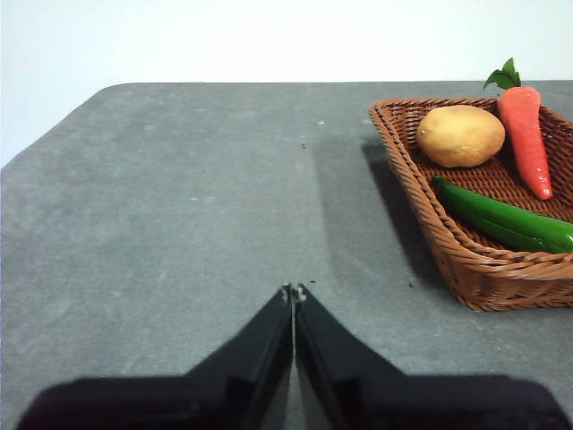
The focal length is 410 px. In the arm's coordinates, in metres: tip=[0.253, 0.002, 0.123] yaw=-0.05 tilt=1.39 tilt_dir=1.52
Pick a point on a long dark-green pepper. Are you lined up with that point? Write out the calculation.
Long dark-green pepper: at (506, 218)
Spot straight below the gripper: below the image
Offset right in the image: about 0.162 m
Offset up in the image: about 0.164 m
Image right, in the arm's axes = (cos(yaw), sin(yaw)) = (cos(-0.05), sin(-0.05)) = (0.999, -0.050)
Image up, in the arm's axes = (-sin(yaw), cos(yaw)) = (0.050, 0.999)
Move = offset right * image right + offset up * image up = 0.162 * (0.999, -0.050) + 0.164 * (0.050, 0.999) = (0.170, 0.156) m
Goal = tip + move = (0.253, 0.002) + (0.170, 0.156) = (0.423, 0.158) m
Length of the move = sqrt(0.170^2 + 0.156^2) = 0.231 m
Lined up (within 0.02 m)? 0.231 >= 0.02, so no
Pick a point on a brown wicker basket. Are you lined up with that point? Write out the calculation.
Brown wicker basket: at (448, 236)
Spot straight below the gripper: below the image
Offset right in the image: about 0.097 m
Offset up in the image: about 0.110 m
Image right, in the arm's axes = (cos(yaw), sin(yaw)) = (cos(-0.05), sin(-0.05)) = (0.999, -0.050)
Image up, in the arm's axes = (-sin(yaw), cos(yaw)) = (0.050, 0.999)
Move = offset right * image right + offset up * image up = 0.097 * (0.999, -0.050) + 0.110 * (0.050, 0.999) = (0.102, 0.105) m
Goal = tip + move = (0.253, 0.002) + (0.102, 0.105) = (0.355, 0.107) m
Length of the move = sqrt(0.102^2 + 0.105^2) = 0.146 m
Lined up (within 0.02 m)? 0.146 >= 0.02, so no
